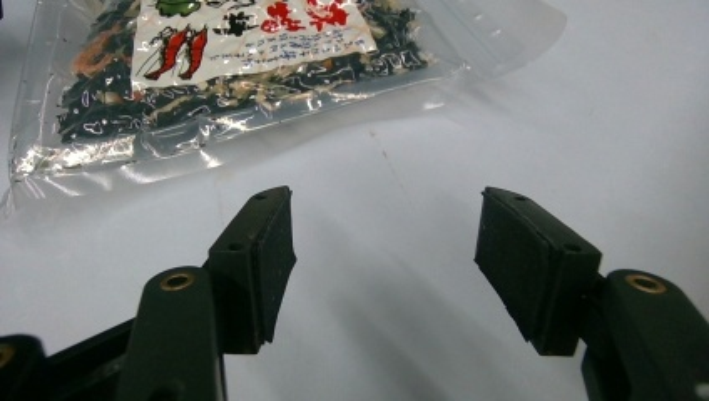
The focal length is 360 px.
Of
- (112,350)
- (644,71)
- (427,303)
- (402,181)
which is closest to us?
(112,350)

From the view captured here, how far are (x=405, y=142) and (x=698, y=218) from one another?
11.5 cm

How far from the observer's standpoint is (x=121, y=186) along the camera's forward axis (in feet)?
0.548

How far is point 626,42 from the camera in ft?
0.619

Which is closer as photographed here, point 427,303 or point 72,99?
point 427,303

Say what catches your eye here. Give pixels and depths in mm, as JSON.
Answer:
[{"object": "packet", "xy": [234, 67], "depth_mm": 177}]

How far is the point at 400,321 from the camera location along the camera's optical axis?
4.92 inches

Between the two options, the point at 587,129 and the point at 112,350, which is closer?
the point at 112,350

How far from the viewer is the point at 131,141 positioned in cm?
16.2

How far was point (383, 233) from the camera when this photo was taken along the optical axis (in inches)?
5.63

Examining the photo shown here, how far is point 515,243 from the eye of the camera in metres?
0.082

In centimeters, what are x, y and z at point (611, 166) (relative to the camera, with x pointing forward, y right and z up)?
(15.0, 10.7, 1.4)

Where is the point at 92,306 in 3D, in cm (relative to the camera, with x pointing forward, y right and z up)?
(13.6, -9.9, -4.0)

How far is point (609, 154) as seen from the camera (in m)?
0.153

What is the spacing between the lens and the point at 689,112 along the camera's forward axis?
0.161 metres

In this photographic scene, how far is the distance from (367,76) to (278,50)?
0.048 m

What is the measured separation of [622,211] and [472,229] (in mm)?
59
